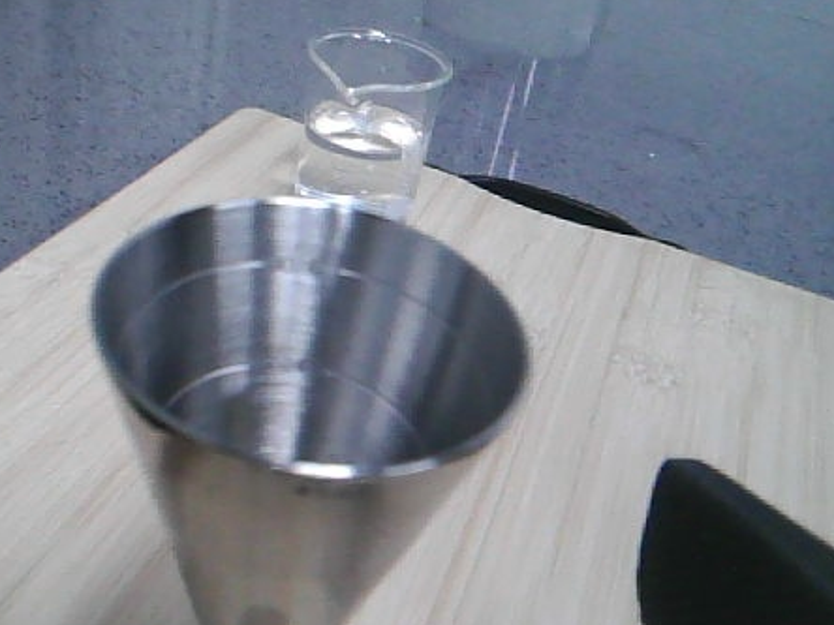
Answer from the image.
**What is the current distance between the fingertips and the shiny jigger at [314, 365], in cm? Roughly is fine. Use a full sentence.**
The shiny jigger at [314, 365] lies roughly 2 cm from the fingertips.

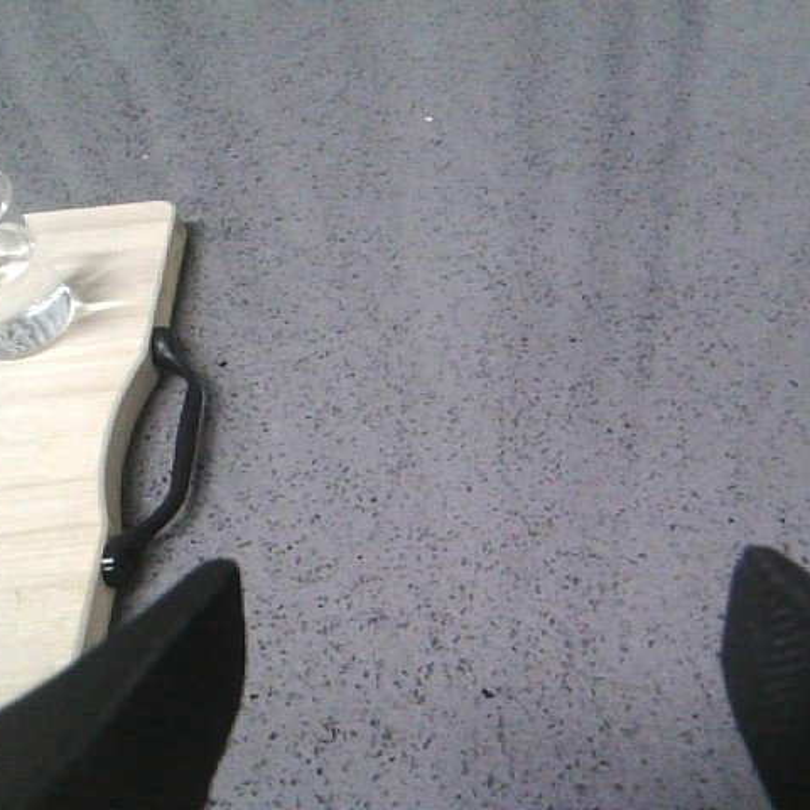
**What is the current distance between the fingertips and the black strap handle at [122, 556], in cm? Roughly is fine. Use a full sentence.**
The black strap handle at [122, 556] lies roughly 21 cm from the fingertips.

